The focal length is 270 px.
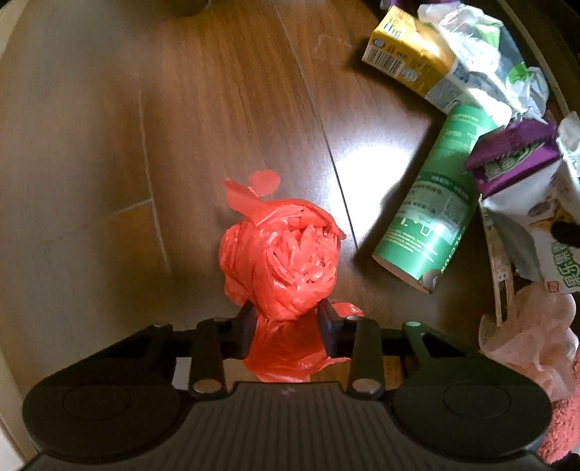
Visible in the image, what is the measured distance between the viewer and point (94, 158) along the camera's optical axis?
178 millimetres

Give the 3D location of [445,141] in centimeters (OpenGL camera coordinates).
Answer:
(12.1, 7.6, -17.3)

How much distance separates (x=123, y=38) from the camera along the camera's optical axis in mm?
176

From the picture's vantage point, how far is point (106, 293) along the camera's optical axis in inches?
7.23

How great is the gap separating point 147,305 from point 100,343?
6.6cm

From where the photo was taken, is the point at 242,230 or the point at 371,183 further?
the point at 371,183

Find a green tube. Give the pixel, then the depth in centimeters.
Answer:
(435, 203), 16.4 centimeters

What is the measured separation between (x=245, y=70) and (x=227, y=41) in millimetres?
41

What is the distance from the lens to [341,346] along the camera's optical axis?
0.097 m

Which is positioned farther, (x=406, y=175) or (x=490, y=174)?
(x=406, y=175)

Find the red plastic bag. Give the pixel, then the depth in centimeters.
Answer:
[281, 261], 12.8 centimeters

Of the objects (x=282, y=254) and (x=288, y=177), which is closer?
(x=282, y=254)

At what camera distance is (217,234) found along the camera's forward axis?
0.189m

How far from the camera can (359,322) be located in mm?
97

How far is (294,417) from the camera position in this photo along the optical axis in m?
0.051

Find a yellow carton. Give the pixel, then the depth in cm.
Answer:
[406,58], 16.5 cm

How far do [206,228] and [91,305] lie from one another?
4.96 inches

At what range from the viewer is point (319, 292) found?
133 mm

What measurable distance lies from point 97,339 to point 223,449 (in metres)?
0.214

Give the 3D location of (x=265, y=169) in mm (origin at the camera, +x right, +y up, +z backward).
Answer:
(-16, 52, -191)

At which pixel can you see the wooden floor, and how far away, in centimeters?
[203, 109], 18.5 centimeters
